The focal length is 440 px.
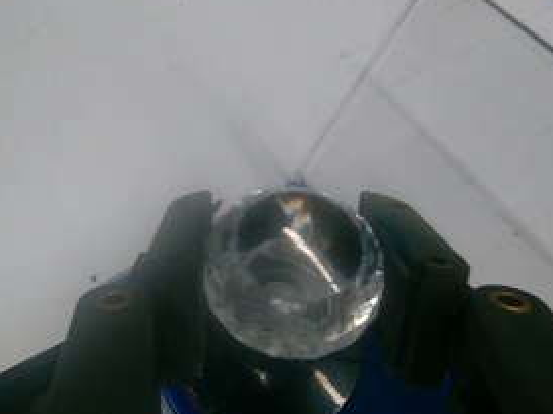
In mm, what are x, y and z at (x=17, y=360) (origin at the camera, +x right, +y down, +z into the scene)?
(-88, 52, 143)

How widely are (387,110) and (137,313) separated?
18.1 centimetres

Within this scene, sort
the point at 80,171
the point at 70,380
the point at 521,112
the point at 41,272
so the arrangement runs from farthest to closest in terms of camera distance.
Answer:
1. the point at 521,112
2. the point at 80,171
3. the point at 41,272
4. the point at 70,380

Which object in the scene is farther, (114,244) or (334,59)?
(334,59)

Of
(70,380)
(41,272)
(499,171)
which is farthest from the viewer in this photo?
(499,171)

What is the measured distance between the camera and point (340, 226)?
88mm

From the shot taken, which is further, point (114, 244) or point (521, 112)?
point (521, 112)

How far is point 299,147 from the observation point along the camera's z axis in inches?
7.95

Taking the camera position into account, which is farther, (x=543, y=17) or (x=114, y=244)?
(x=543, y=17)

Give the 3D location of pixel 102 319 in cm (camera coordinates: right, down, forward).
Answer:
(-2.6, 1.7, 6.5)

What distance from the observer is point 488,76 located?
240 millimetres

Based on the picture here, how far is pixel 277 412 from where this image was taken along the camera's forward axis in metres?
0.093

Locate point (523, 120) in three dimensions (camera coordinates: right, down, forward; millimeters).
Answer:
(122, -43, 227)

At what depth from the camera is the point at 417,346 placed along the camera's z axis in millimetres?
80

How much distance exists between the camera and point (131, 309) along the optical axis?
0.068 meters

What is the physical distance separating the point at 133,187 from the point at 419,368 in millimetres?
137

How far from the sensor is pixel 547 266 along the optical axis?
7.40 inches

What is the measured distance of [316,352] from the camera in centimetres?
7.9

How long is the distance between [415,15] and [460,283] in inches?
8.77

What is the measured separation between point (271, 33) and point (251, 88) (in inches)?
1.62

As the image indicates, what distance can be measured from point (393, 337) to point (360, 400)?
6.4 cm

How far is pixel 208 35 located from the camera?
0.753 ft

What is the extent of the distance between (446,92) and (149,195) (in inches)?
6.14
